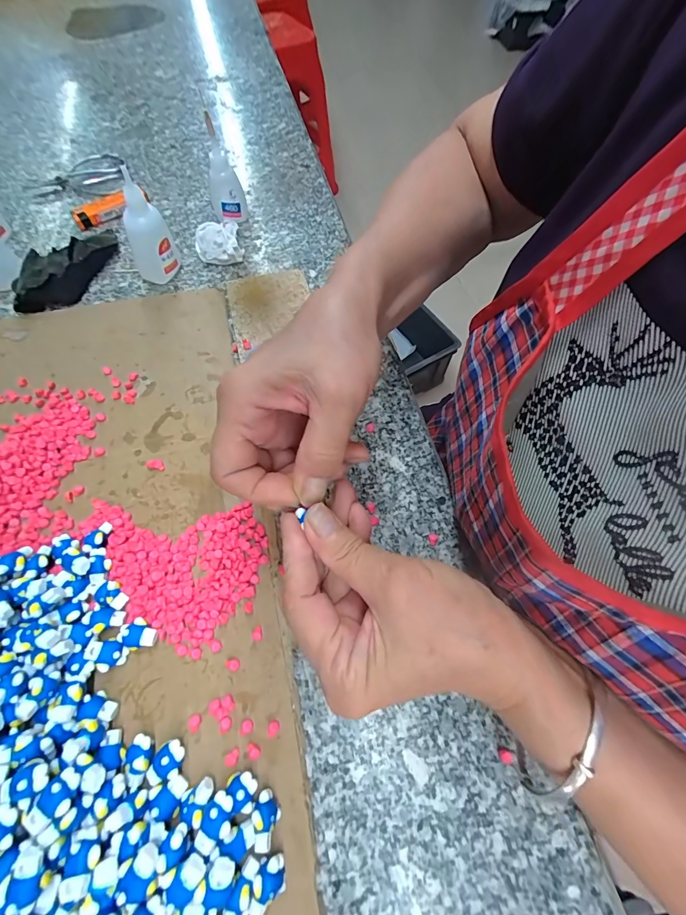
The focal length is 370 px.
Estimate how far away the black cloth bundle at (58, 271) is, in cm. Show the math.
Opposite edges: (12, 283), (111, 259)
Physical size ≈ 10.0 cm
Apparent size = sqrt((111 - 12)^2 + (283 - 259)^2) = 102 px
Depth = focal length * physical size / apparent size = 370 * 10.0 / 102 = 36.3 cm
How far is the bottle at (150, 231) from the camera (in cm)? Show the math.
Opposite edges: (120, 166), (166, 283)
Physical size ≈ 11.4 cm
Apparent size = sqrt((166 - 120)^2 + (283 - 166)^2) = 126 px
Depth = focal length * physical size / apparent size = 370 * 11.4 / 126 = 33.5 cm
